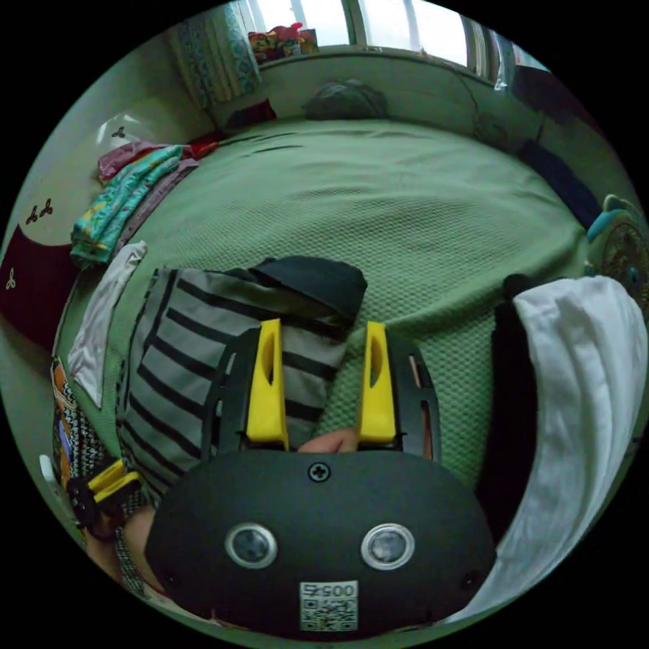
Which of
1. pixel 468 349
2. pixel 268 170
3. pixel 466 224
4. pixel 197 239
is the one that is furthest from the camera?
pixel 268 170

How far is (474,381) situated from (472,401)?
0.021m

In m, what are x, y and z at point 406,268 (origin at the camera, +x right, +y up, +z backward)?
(0.099, 0.077, -0.217)

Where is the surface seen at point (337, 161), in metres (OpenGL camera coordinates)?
(0.026, 0.395, -0.344)

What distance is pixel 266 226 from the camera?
0.266 meters

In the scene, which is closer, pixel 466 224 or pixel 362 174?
pixel 466 224

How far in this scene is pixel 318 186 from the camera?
29.8 cm

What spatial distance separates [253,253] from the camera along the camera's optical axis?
0.247 metres

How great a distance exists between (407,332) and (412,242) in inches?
5.47

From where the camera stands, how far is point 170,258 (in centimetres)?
27.4

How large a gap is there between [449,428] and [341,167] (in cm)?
49.5

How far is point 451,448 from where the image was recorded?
5.42 inches

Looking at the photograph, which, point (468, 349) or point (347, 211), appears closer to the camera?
point (468, 349)

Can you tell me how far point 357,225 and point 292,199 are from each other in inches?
5.43

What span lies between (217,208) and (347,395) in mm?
434

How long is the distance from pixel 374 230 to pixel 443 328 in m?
0.163

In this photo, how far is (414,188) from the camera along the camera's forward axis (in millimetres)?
270

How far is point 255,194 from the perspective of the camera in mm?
315

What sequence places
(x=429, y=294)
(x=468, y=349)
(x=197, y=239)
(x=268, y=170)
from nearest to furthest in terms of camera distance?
(x=468, y=349), (x=429, y=294), (x=197, y=239), (x=268, y=170)

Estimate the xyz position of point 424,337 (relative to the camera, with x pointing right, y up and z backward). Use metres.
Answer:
(0.099, -0.008, -0.178)

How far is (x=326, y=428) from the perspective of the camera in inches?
6.26

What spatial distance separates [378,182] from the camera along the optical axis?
0.944ft

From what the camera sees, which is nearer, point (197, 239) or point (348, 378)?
point (348, 378)
